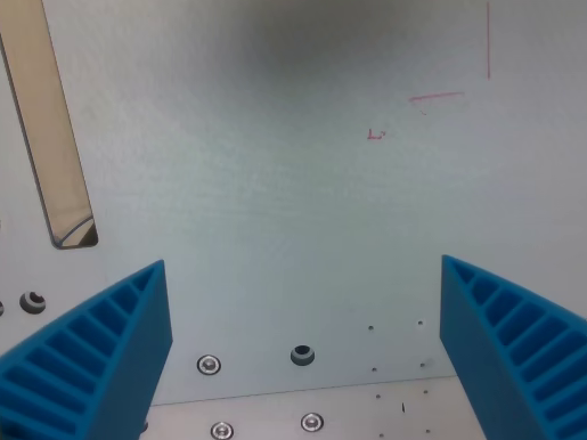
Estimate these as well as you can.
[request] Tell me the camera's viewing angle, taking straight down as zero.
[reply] 20°
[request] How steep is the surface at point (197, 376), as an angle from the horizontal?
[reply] 0°
